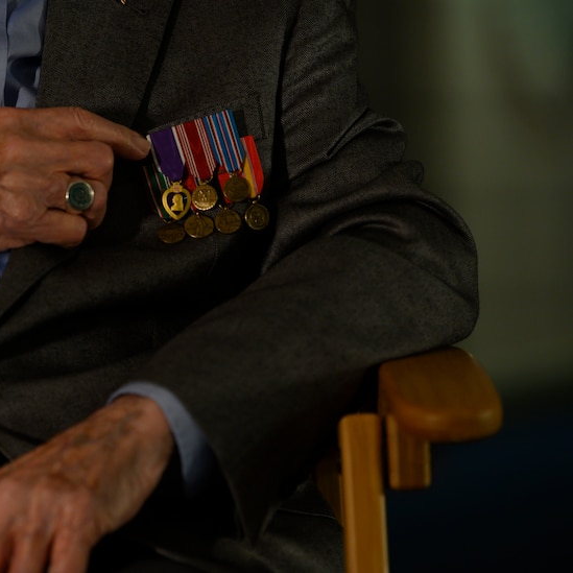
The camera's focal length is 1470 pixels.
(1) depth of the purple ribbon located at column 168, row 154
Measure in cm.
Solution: 88.4 cm
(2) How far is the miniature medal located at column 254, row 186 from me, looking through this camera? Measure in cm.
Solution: 89.3 cm
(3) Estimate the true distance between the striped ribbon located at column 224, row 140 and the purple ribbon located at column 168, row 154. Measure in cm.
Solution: 3.7 cm
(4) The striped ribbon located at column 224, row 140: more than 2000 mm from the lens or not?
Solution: No
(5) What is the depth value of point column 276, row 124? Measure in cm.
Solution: 91.6 cm
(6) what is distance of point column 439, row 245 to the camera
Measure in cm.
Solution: 84.3 cm
